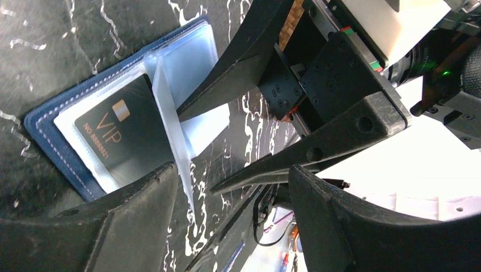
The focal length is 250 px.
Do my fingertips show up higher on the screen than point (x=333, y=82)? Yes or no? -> no
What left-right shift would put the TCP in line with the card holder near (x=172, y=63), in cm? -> 4.5 centimetres to the left
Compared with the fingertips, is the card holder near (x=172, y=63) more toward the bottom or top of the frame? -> top
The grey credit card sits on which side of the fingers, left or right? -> left
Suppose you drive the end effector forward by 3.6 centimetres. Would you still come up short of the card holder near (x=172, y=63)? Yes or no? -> yes
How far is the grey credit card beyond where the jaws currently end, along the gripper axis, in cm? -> 2.5 centimetres
